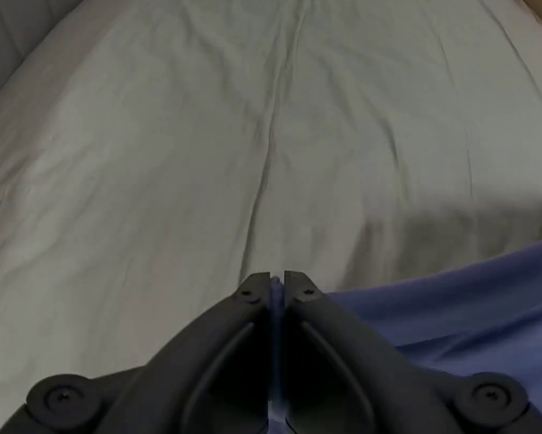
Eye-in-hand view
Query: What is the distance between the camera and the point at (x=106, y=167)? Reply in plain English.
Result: 326 millimeters, roughly.
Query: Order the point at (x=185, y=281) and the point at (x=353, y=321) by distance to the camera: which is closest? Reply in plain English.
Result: The point at (x=353, y=321) is nearer the lens.
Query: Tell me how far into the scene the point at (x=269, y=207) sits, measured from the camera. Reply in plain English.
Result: It's about 304 millimeters away.
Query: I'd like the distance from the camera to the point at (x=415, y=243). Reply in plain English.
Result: I'd estimate 284 millimeters.
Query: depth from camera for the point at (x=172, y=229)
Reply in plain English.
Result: Looks like 294 millimeters.
